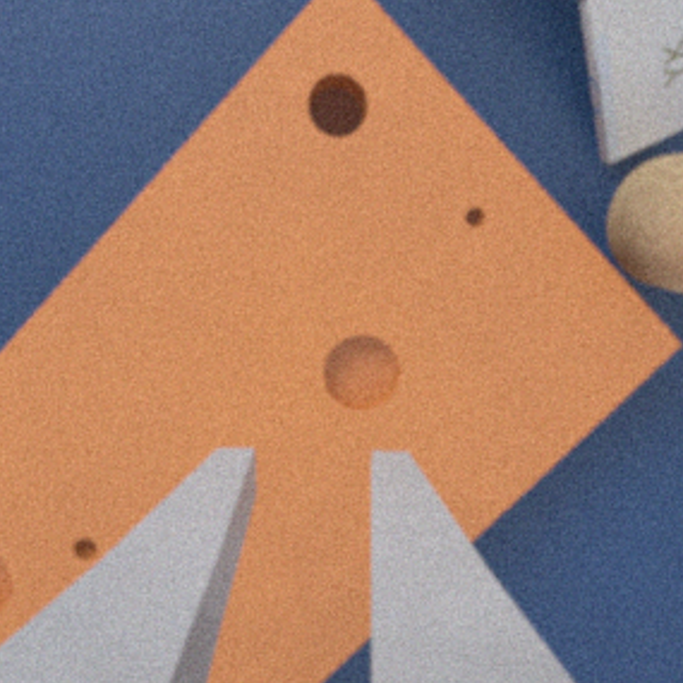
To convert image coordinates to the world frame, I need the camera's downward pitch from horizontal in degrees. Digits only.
79

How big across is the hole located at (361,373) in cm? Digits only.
2

